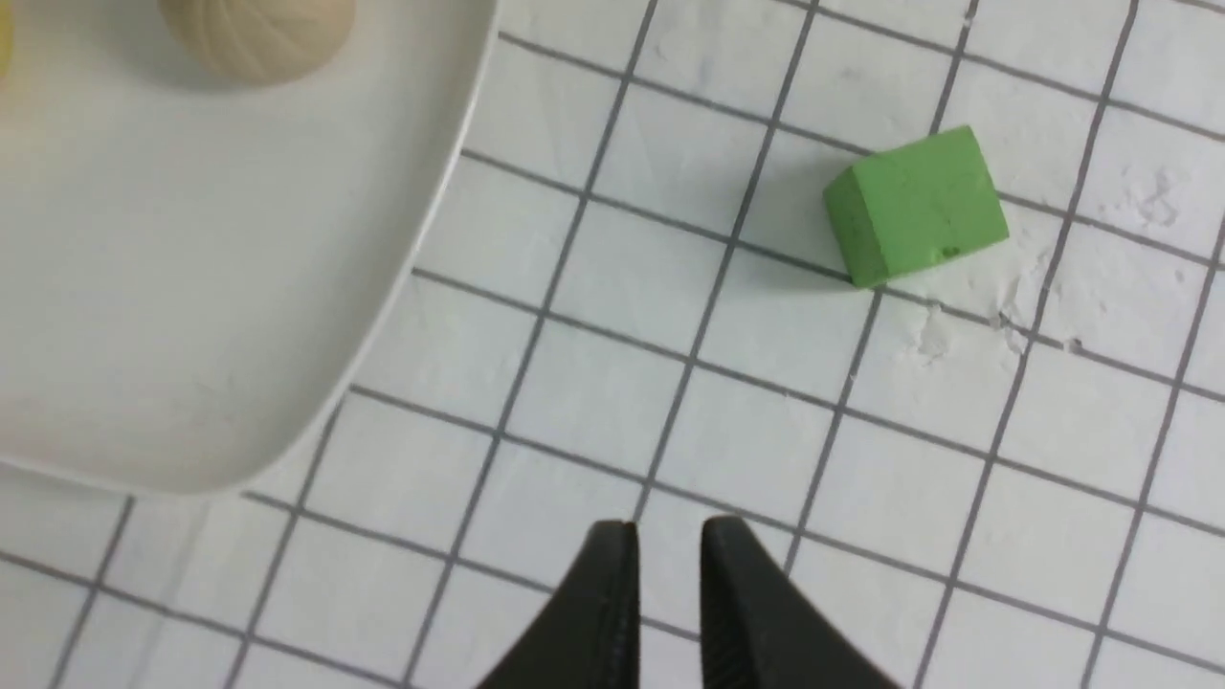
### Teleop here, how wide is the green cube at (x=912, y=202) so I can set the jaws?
Maybe 46 millimetres.

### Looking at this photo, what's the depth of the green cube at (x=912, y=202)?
Around 238 millimetres.

